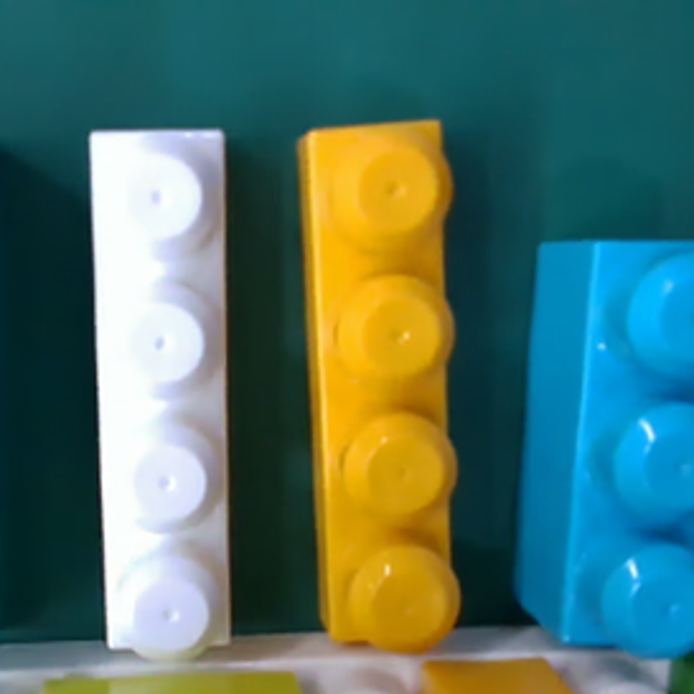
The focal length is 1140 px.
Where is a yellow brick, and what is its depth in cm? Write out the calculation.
Position in the image: (374, 179)
Edge pixels: (375, 126), (384, 647)
Span in pixels = sqrt((384 - 375)^2 + (647 - 126)^2) = 521 px
Real span: about 12.0 cm
Depth = focal length * real span / span in pixels = 1140 * 12.0 / 521 = 26.3 cm
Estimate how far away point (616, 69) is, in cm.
28.8
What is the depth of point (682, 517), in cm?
25.7
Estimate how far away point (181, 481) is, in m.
0.263
